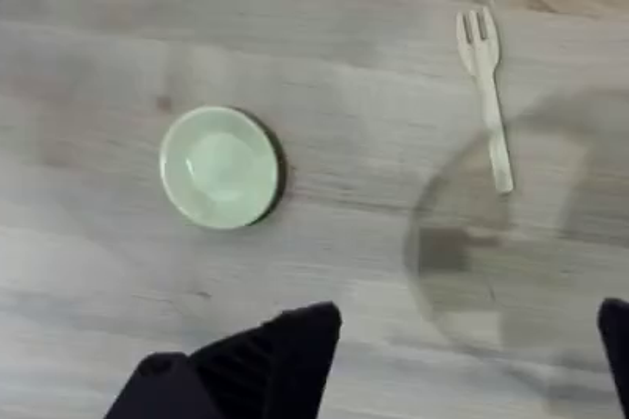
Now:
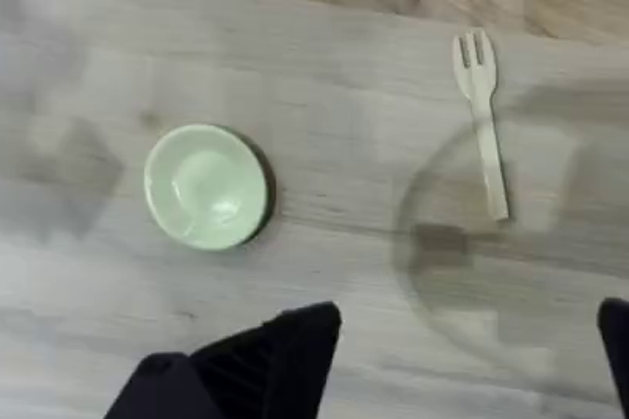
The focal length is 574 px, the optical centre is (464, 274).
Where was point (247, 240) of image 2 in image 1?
[258, 219]
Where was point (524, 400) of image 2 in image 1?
[533, 373]
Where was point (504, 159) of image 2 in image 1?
[508, 133]
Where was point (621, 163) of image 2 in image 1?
[624, 135]
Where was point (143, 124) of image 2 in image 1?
[157, 108]
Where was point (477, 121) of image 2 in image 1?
[481, 97]
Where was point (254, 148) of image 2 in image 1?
[266, 129]
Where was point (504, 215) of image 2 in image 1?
[509, 189]
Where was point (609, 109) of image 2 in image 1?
[610, 81]
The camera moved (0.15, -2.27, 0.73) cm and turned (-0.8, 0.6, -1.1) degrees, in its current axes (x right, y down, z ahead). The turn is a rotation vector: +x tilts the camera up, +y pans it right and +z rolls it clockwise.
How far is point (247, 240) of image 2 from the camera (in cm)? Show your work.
Same point in image 1: (258, 219)
Lens distortion: small
Corrected for the turn = (258, 219) rotated by (0.8, -0.6, 1.1) degrees = (252, 207)
Shift in y = 207 - 240 = -33 px
Pixels from centre = 207 - 274 = -67 px
Depth = (focal length × move down - pixels from centre × move ahead) / shift = (574 × (-2.27) - (-67) × 0.73) / (-33) = (-1302.98 - (-48.91)) / (-33) = -1254.07 / (-33) = 38.0 cm
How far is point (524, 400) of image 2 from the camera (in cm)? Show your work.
Same point in image 1: (533, 373)
Lens distortion: small
Corrected for the turn = (533, 373) rotated by (0.8, -0.6, 1.1) degrees = (525, 366)
Shift in y = 366 - 400 = -34 px
Pixels from centre = 366 - 274 = 92 px
Depth = (focal length × move down - pixels from centre × move ahead) / shift = (574 × (-2.27) - 92 × 0.73) / (-34) = (-1302.98 - 67.16) / (-34) = -1370.14 / (-34) = 40.3 cm
